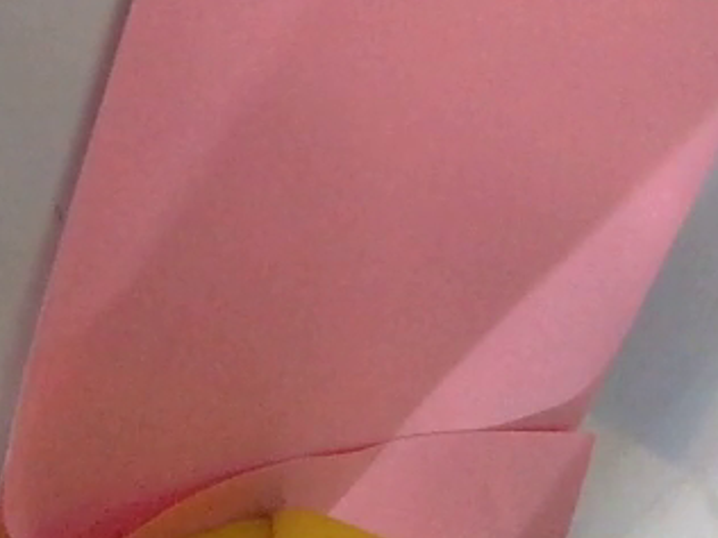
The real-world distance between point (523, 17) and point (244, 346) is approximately 41 millimeters.
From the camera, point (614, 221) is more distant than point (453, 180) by 32 millimeters.
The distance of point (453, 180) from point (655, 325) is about 81 millimeters.
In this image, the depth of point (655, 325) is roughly 158 millimeters.
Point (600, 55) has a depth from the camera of 101 millimeters.
